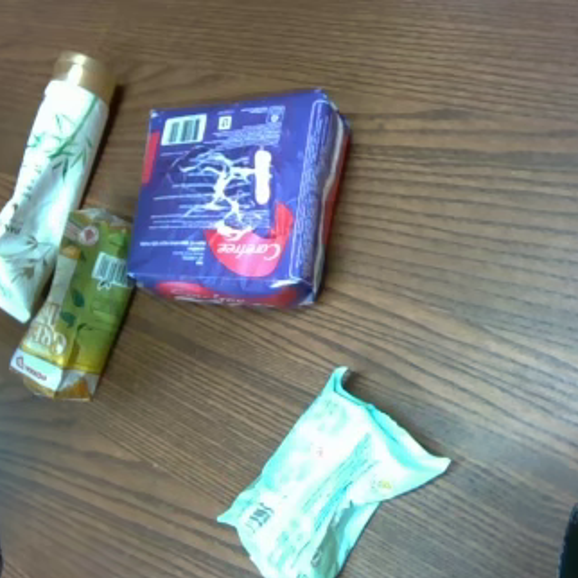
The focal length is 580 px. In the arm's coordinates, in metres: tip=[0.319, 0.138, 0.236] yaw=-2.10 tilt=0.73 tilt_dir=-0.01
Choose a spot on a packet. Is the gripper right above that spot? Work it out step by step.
Packet: pixel (347, 464)
Going straight down, the gripper lands at: (463, 464)
Error right in the picture ≈ -0.056 m
Error up in the picture ≈ -0.001 m
Picture right, in the arm's axes = (cos(yaw), sin(yaw)) = (cos(-2.10), sin(-2.10)) = (-0.505, -0.863)
Picture up, in the arm's axes = (-sin(yaw), cos(yaw)) = (0.863, -0.505)
Move = error right × picture right + error up × picture up = -0.056 × (-0.505, -0.863) + (-0.001) × (0.863, -0.505) = (0.027, 0.049) m
New position = tip + move = (0.319, 0.138) + (0.027, 0.049) = (0.346, 0.187) m
Length of the move = √(0.027² + 0.049²) = 0.056 m
Lined up (within 0.02 m)? 0.056 ≥ 0.02, so no
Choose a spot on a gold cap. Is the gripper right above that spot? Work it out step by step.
Gold cap: pixel (79, 70)
Going straight down, the gripper lands at: (463, 464)
Error right in the picture ≈ -0.262 m
Error up in the picture ≈ 0.286 m
Picture right, in the arm's axes = (cos(yaw), sin(yaw)) = (cos(-2.10), sin(-2.10)) = (-0.505, -0.863)
Picture up, in the arm's axes = (-sin(yaw), cos(yaw)) = (0.863, -0.505)
Move = error right × picture right + error up × picture up = -0.262 × (-0.505, -0.863) + 0.286 × (0.863, -0.505) = (0.379, 0.082) m
New position = tip + move = (0.319, 0.138) + (0.379, 0.082) = (0.698, 0.220) m
Length of the move = √(0.379² + 0.082²) = 0.388 m
Lined up (within 0.02 m)? 0.388 ≥ 0.02, so no
